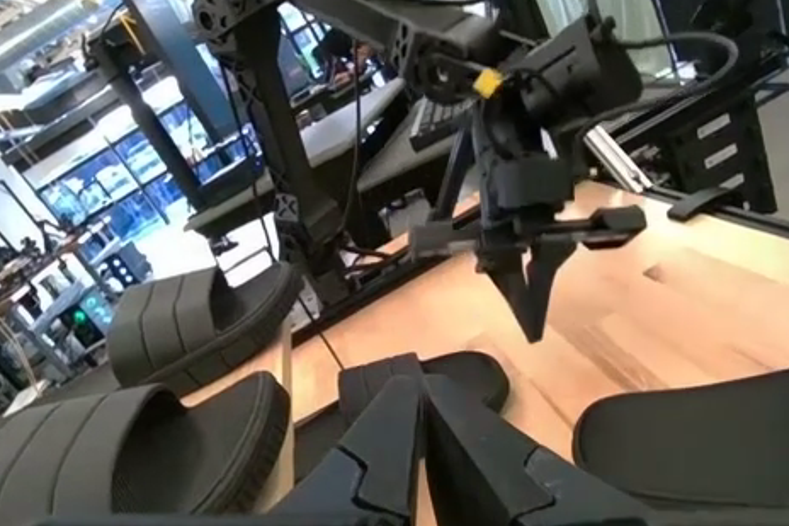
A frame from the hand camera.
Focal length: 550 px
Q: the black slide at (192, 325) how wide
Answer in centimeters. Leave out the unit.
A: 12.9
